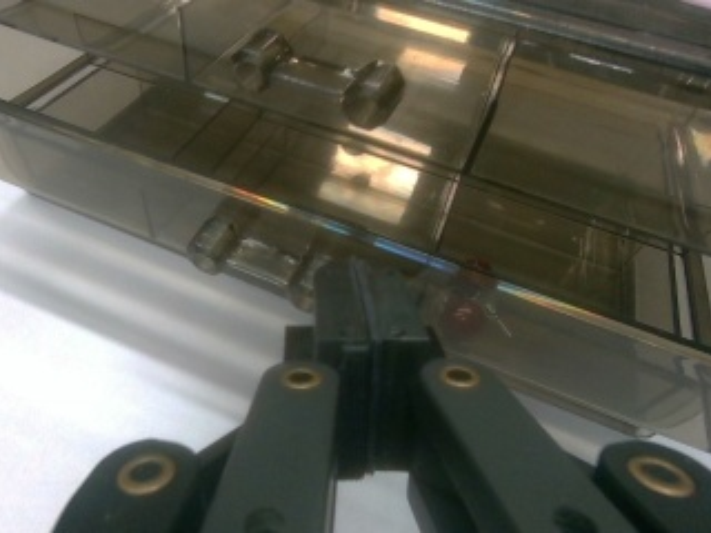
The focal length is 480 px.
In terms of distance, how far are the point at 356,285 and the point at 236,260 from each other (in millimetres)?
32

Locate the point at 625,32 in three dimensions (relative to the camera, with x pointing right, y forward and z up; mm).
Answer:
(47, 88, 41)

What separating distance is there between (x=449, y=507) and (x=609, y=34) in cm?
8.1

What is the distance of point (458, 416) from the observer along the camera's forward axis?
0.06 metres

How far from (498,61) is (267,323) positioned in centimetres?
10.5

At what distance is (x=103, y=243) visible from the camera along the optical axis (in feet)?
0.56

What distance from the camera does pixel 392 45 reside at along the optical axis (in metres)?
0.10

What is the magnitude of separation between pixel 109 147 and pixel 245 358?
76 mm

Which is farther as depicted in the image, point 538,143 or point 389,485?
point 389,485

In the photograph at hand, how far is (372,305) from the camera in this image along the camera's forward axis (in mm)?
86

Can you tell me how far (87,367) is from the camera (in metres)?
0.14

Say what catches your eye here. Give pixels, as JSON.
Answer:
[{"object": "clear handle", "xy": [256, 254]}]

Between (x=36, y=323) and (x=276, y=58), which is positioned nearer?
(x=276, y=58)

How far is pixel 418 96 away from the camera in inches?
4.00

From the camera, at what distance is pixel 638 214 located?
0.11 m

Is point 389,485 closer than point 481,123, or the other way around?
point 481,123

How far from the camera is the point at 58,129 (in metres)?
0.11

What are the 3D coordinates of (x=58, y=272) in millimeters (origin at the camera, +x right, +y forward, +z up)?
(-104, 160, -2)
